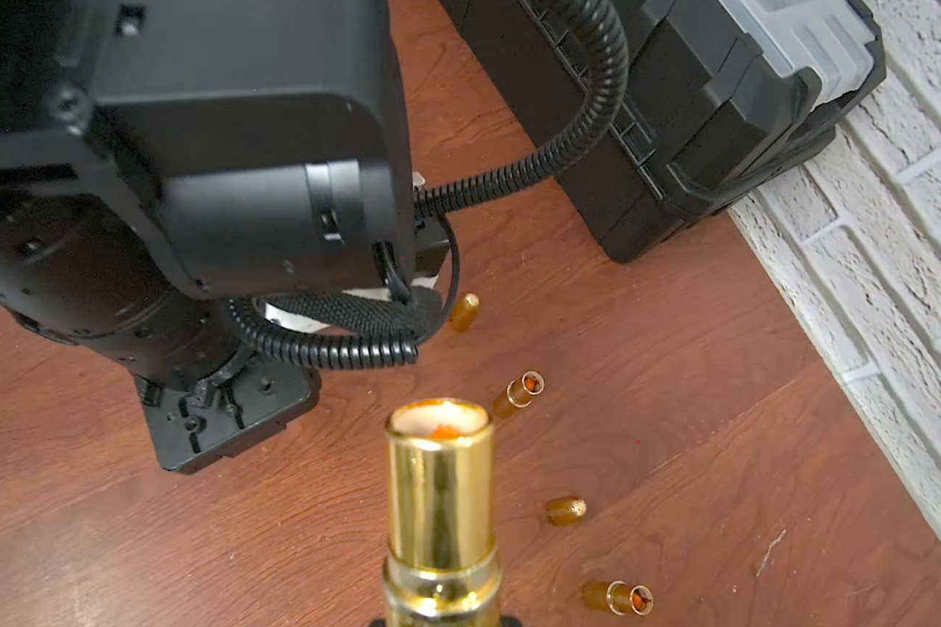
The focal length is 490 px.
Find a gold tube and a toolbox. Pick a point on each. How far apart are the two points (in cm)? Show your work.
Gold tube: pixel (429, 626), depth ≈ 6.8 cm
Toolbox: pixel (756, 54), depth ≈ 31.7 cm
Offset in the image plane ≈ 29.9 cm
Depth offset = 31.7 - 6.8 = 24.9 cm
Total distance = sqrt(offset in the image plane^2 + depth offset^2) = sqrt(29.9^2 + 24.9^2) = 38.9 cm
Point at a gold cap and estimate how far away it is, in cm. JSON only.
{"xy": [420, 517], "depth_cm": 6.7}
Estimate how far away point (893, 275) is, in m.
0.46
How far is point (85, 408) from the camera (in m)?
0.32
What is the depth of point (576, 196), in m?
0.47
